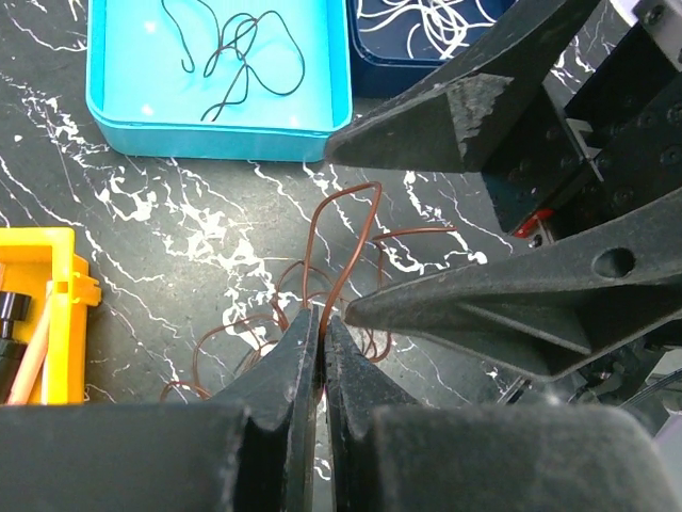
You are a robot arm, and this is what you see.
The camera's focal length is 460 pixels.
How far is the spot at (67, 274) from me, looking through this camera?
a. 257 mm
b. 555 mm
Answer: a.
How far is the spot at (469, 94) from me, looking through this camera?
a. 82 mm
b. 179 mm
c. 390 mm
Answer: b.
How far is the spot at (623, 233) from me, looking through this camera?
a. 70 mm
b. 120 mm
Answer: b.
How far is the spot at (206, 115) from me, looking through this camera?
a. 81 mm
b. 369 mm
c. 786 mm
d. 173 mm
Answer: b.
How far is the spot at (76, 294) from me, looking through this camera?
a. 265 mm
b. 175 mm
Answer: a.
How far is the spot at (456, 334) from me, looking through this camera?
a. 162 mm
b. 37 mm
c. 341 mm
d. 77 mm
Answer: a.
